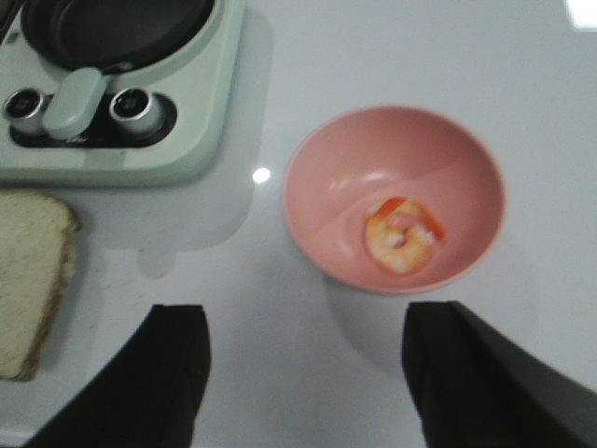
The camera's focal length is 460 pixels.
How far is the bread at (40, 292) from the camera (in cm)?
34.0
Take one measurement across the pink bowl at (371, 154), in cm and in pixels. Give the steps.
Real size: about 13.1 cm
Edges: (283, 199), (504, 199)
Size in the image = 504 - 283 = 221 px
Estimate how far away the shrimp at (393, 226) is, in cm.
31.3
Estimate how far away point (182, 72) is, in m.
0.35
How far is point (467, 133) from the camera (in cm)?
29.2
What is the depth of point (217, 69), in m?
0.35
